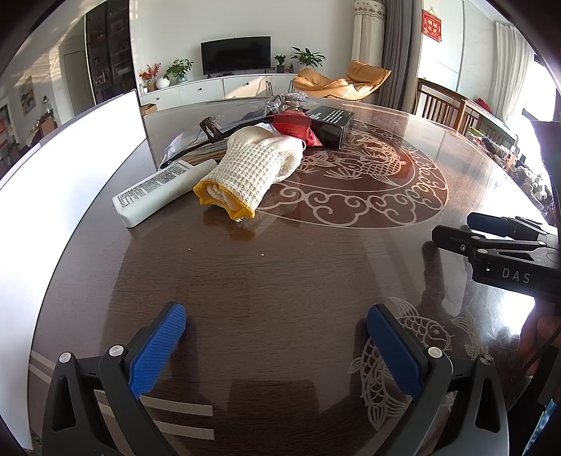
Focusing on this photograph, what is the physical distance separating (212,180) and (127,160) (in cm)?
21.7

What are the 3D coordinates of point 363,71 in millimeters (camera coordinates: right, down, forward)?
(895, -1739, 1532)

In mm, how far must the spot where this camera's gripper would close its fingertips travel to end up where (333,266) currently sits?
43

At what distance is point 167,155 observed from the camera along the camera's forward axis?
0.21 m

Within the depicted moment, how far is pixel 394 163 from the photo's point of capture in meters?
0.24

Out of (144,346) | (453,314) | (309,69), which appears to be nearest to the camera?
(144,346)

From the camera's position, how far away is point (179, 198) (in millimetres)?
183

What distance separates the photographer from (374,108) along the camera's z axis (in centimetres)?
47.9

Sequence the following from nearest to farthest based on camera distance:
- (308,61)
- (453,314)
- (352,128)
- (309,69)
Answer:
(453,314)
(352,128)
(309,69)
(308,61)

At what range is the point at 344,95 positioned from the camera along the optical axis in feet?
4.62

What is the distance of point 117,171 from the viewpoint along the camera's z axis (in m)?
0.23

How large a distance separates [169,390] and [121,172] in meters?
0.28

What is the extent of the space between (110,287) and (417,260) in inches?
8.98

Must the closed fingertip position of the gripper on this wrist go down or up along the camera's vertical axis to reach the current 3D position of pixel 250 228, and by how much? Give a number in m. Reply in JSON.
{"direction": "up", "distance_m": 0.046}

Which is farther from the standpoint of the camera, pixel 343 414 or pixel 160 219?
pixel 160 219

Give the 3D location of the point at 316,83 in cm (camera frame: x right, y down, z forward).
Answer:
(41.2, -159.1, 169.2)

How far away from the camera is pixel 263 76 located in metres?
2.06

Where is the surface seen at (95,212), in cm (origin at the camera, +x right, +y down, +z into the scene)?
(-19.9, -3.4, 17.5)

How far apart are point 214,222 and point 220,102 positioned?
44.9cm

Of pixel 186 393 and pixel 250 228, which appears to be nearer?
pixel 186 393

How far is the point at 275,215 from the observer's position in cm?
16.6

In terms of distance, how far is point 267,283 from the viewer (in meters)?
0.13

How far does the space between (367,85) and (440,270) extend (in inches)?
86.01

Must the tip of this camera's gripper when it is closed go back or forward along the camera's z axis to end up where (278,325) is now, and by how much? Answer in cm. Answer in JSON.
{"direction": "back", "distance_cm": 2.0}

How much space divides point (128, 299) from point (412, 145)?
437 mm

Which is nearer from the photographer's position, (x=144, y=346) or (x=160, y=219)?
(x=144, y=346)

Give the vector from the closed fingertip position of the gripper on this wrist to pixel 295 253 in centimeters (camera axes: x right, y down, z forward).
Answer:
(1.3, -2.8, 1.2)
